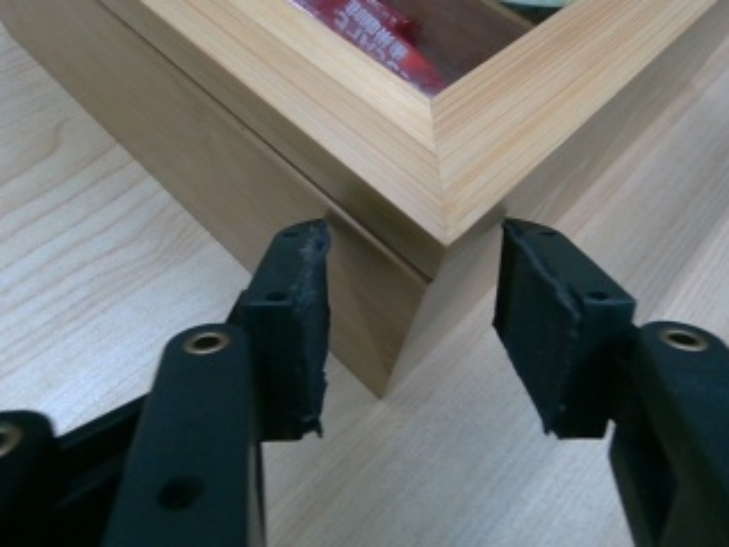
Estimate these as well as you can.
> What's the distance to the spot at pixel (693, 119) from the camera position (inches)? A rough figure will do.
Around 9 in
> Tell me the distance between the camera and the spot at pixel (511, 67). (Unit: inches) A rough figure will do.
Around 4 in
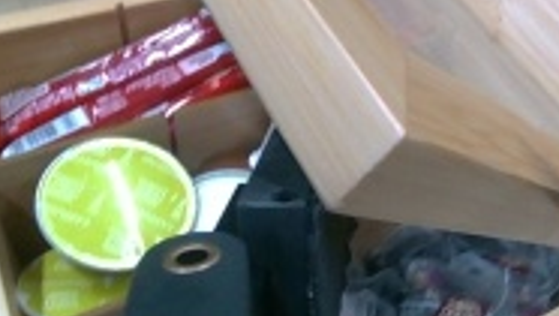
> What's the distance to the spot at pixel (184, 248) from the camera position (inches)? A rough figure will do.
Around 3 in
> Tell me the distance between the camera and the spot at pixel (124, 230). (Unit: inches) A rough figure will do.
Around 10 in
